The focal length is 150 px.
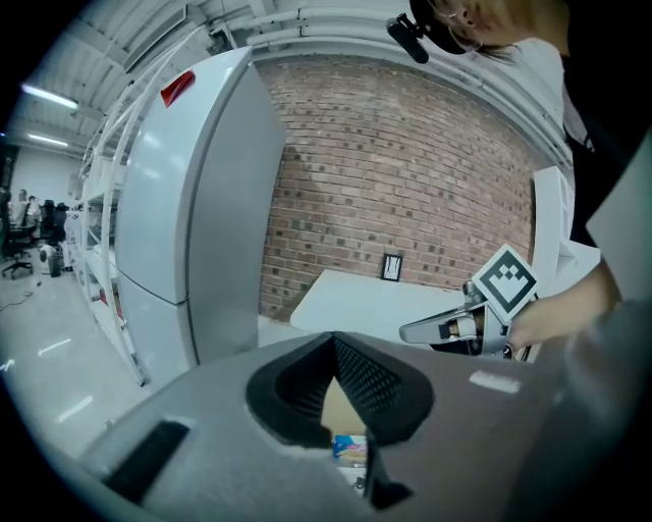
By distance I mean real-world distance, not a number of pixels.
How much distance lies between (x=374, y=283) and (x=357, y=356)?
2.293 feet

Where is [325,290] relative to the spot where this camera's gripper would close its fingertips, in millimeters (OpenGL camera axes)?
(-22, -61, -417)

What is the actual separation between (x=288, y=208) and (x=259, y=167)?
301 millimetres

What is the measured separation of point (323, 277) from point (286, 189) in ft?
1.88

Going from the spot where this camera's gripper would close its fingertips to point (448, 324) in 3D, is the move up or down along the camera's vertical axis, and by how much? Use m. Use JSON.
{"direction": "down", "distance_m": 0.034}

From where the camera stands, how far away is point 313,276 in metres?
0.89

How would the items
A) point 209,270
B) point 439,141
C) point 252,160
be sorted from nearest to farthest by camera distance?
point 209,270 < point 252,160 < point 439,141

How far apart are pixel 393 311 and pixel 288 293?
658mm

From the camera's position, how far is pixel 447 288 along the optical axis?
844mm

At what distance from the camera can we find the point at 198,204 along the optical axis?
13.28 inches

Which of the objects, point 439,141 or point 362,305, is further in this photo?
point 439,141

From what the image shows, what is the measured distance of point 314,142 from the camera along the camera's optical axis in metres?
0.81

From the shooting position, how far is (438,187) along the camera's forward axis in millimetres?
786

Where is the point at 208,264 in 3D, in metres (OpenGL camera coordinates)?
(-0.396, -0.023, -0.423)

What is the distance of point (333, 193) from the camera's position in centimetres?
83.6

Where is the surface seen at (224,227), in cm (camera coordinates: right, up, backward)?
(-37.1, 10.5, -47.5)

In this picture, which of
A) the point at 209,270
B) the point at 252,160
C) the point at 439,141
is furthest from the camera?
the point at 439,141

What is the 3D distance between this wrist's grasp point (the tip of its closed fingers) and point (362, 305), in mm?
362

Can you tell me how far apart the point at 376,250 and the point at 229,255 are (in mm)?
731

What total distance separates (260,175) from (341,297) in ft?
2.08

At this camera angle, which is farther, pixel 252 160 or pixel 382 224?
pixel 382 224

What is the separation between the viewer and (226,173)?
0.41 meters

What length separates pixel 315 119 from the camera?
78.9 cm

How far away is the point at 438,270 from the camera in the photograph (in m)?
0.84

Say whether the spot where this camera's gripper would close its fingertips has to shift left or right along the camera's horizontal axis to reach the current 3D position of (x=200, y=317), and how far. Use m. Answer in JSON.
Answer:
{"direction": "left", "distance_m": 0.436}

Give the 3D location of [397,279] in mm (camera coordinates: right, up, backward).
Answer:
(394, -129, -835)

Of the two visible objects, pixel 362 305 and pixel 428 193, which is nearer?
pixel 362 305
